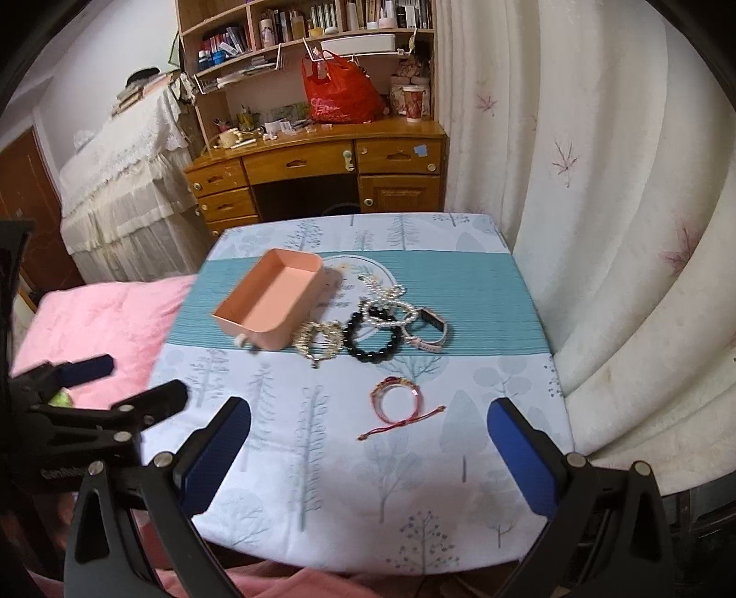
> Along the viewing direction, how far away is the wooden desk at (x=318, y=170) in centimetres? Roughly is fine.
The depth is 103 centimetres.
> Let me know the depth of the cream curtain at (x=598, y=230). Answer in centimetres. Roughly is fine.
Maybe 25 centimetres.
> Which object lies further away from the lens, the small table at (x=322, y=460) or the white wristband at (x=428, y=331)?
The white wristband.
> How much distance lies between the cream curtain at (x=598, y=230) and the small table at (x=322, y=460), point to point in centimetres? Roughly is fine.
Estimated: 44 centimetres.
> What's the range from the camera to the red bag at (x=343, y=94) in centimetres? Roughly is fine.
87 centimetres.
> Check whether the distance from the camera to the empty peach tray at (x=272, y=306) exceeds 90 centimetres. Yes or no?
No
